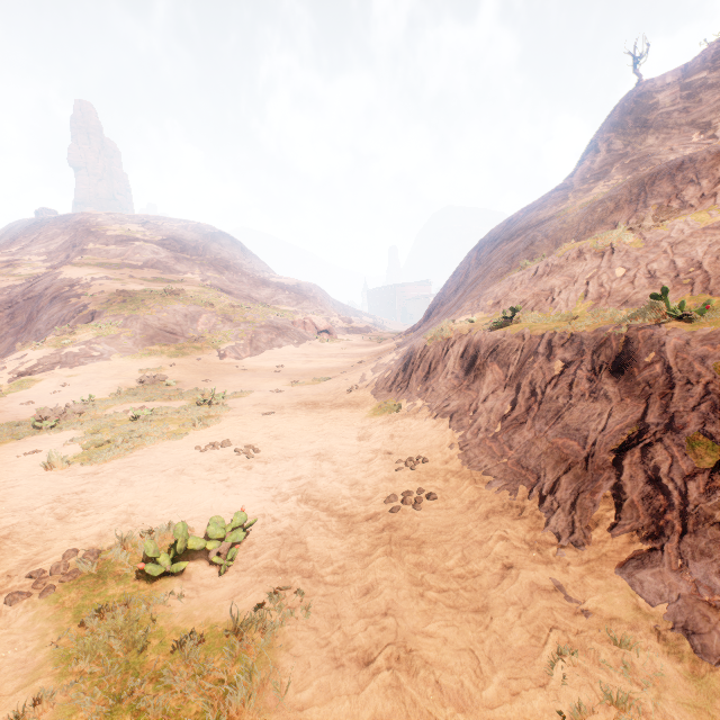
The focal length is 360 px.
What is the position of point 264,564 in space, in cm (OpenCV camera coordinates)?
(-114, 244, 431)

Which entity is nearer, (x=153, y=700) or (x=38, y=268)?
(x=153, y=700)

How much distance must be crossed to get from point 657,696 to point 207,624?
3.67 meters

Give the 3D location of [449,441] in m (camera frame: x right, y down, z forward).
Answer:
(1.76, 1.61, 7.09)

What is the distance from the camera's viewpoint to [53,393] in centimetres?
1716

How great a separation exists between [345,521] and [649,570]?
3.43m

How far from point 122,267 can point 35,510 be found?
163 ft

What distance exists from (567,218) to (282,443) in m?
16.9

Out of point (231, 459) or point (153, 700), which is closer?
point (153, 700)

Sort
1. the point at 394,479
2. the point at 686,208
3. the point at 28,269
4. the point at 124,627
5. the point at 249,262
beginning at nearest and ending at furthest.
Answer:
the point at 124,627 → the point at 394,479 → the point at 686,208 → the point at 28,269 → the point at 249,262

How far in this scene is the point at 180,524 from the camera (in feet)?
13.7

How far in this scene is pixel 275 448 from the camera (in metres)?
8.24

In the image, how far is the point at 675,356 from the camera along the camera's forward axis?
4.90 m

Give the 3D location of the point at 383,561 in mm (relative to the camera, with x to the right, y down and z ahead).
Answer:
(272, 2380, 4242)

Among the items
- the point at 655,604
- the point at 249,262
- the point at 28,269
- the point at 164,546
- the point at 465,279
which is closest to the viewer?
the point at 655,604

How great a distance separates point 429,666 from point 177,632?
2344 millimetres

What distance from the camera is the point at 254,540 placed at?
4785 millimetres

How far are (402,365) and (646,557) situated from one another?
9.41 m

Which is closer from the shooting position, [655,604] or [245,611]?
[655,604]

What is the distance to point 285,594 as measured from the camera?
3.82 meters

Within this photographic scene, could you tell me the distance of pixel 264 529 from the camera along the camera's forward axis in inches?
198

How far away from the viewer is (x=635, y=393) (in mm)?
5004

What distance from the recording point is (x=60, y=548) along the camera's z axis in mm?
4867
